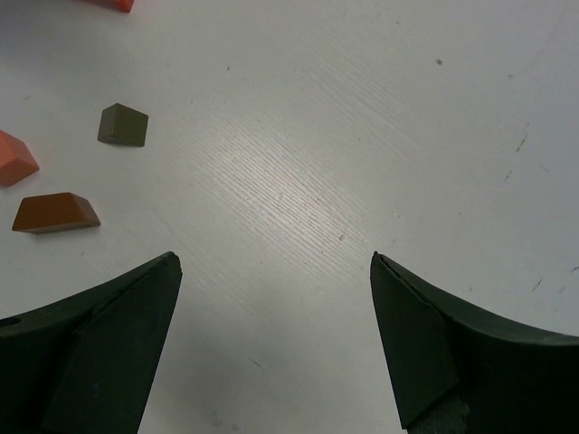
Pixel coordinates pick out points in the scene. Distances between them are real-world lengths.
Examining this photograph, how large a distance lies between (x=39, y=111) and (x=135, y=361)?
0.293m

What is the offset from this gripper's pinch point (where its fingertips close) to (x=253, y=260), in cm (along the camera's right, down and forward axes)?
(-2.4, 1.6, 15.4)

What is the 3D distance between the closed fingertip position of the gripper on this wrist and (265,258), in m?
0.157

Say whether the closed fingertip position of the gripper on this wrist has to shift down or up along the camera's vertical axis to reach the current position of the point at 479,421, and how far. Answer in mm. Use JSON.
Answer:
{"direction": "down", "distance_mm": 23}

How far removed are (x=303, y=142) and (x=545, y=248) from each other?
9.72 inches

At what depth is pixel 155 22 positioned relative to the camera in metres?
0.320

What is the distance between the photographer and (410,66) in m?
0.337

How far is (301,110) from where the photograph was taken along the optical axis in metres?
0.323

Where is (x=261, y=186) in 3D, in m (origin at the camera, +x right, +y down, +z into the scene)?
(-0.025, -0.031, 0.312)

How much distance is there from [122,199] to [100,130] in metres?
0.062

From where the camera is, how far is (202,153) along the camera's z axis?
311 millimetres

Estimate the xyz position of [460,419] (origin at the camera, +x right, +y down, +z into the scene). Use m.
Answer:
(0.037, 0.043, 0.076)

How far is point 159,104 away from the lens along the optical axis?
31.2cm

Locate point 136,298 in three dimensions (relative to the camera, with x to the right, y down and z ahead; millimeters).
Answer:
(-46, 23, 106)

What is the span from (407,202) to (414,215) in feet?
0.043

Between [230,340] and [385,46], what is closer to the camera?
[230,340]

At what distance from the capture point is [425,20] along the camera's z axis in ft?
1.128

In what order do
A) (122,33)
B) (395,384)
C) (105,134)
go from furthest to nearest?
(122,33) > (105,134) > (395,384)

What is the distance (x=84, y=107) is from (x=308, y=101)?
0.648 ft

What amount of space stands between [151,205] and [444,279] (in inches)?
10.46

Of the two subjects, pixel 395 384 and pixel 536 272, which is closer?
pixel 395 384

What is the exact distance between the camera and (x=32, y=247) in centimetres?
28.9

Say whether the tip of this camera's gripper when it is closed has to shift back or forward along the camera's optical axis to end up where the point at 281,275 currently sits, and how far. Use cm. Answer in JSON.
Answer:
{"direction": "forward", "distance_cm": 15.5}

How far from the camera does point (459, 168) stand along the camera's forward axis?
0.330 meters

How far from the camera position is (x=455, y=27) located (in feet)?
1.134

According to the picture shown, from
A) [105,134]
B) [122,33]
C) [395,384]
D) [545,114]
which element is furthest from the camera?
[545,114]

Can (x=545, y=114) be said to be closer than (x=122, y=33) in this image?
No
